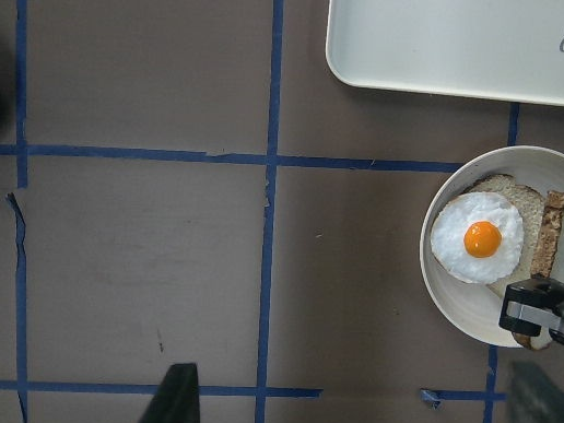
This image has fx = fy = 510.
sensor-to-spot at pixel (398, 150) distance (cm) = 50
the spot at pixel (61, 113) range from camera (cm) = 50
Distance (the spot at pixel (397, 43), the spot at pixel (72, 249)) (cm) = 38
